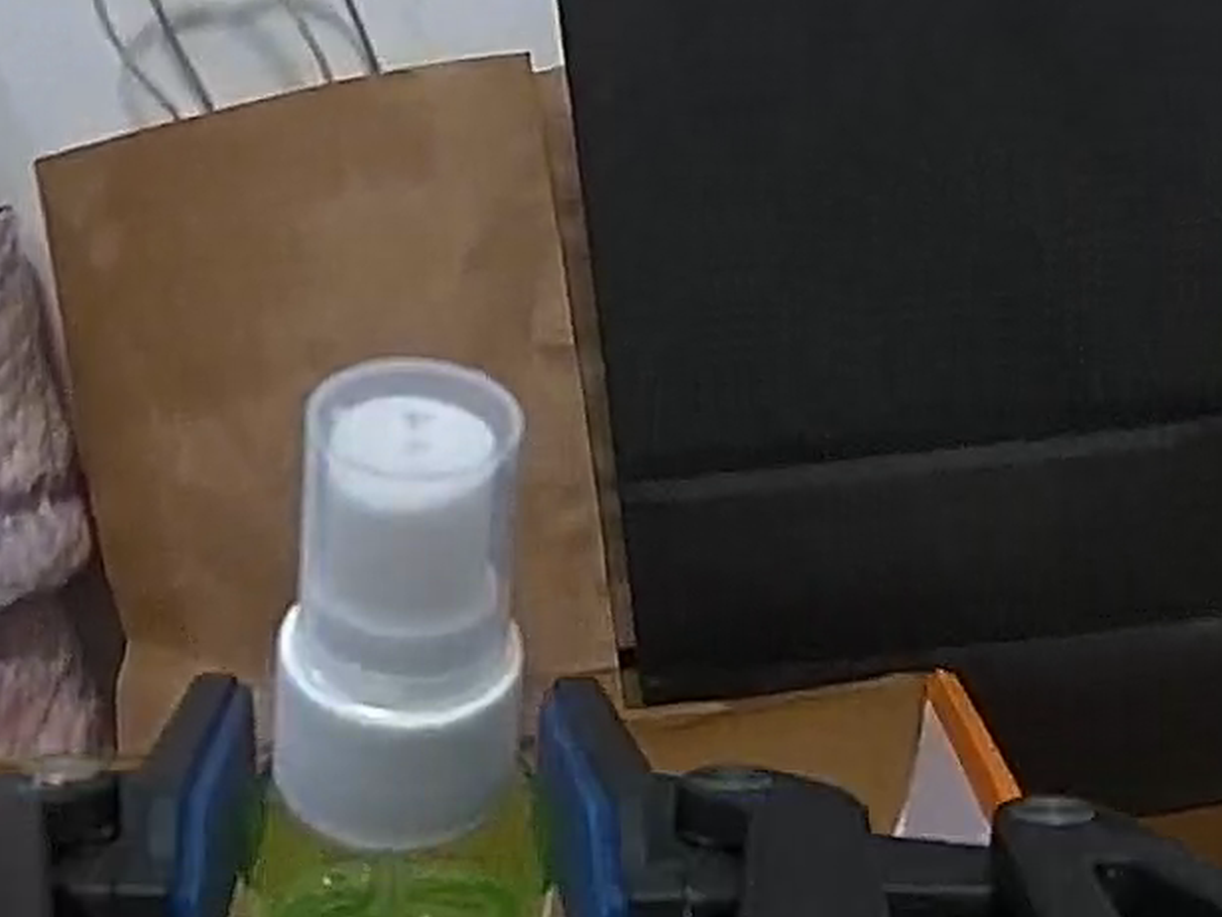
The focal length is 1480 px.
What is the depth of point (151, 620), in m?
0.583
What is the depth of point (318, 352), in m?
0.532
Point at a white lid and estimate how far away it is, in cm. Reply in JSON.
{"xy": [397, 669], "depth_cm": 11.5}
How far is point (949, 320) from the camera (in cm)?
42.3
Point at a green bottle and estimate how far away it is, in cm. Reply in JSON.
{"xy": [397, 886], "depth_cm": 12.2}
